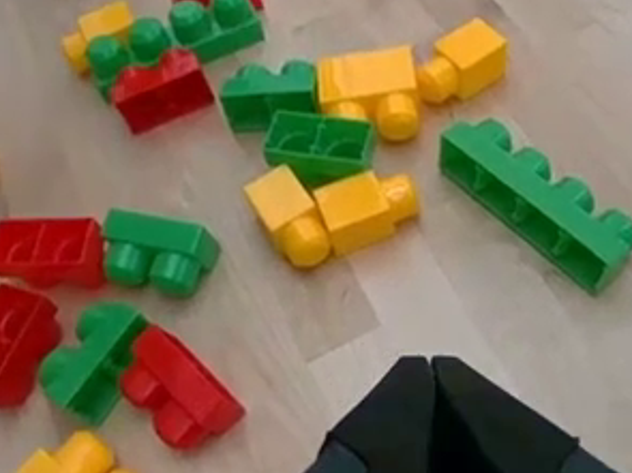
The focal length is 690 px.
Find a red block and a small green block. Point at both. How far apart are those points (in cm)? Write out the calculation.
Red block: at (172, 386), depth ≈ 35.9 cm
Small green block: at (80, 369), depth ≈ 36.8 cm
Offset in the image plane ≈ 5.2 cm
Depth offset = 36.8 - 35.9 = 0.9 cm
Total distance = √(offset in the image plane² + depth offset²) = √(5.2² + 0.9²) = 5.3 cm
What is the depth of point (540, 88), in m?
0.463
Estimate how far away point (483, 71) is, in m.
0.450
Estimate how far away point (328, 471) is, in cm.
6.6
